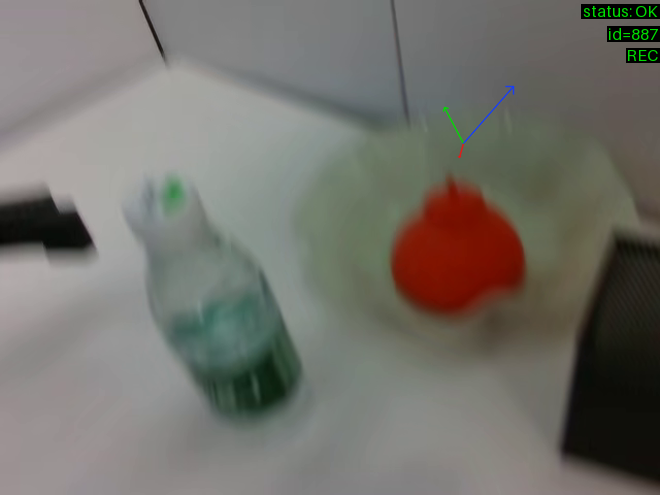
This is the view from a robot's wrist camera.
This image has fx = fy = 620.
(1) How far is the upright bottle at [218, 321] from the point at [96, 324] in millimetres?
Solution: 224 mm.
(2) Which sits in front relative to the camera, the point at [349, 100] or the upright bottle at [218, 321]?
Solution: The upright bottle at [218, 321].
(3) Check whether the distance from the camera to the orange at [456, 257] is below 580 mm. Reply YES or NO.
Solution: YES.
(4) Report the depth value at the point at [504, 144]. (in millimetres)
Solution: 483 mm.
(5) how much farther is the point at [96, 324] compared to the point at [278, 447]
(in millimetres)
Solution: 117 mm.
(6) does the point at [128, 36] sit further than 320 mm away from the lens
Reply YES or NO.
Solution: YES.
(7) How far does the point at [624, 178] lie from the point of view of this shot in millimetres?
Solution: 434 mm.
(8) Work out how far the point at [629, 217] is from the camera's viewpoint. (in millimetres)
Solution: 406 mm.
